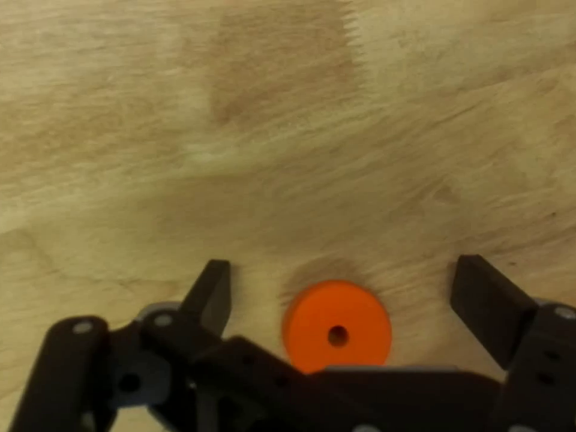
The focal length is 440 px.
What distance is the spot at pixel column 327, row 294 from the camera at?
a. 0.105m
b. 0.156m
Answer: b
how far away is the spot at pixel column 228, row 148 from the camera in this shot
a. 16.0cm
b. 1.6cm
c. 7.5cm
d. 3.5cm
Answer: a
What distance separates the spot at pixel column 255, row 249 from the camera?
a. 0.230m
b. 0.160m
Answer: b
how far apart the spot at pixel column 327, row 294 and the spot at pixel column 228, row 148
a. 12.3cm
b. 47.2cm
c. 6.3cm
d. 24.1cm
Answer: c
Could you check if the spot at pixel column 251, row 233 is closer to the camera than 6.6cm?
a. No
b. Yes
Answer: a
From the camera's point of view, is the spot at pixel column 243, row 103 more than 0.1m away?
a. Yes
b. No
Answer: a
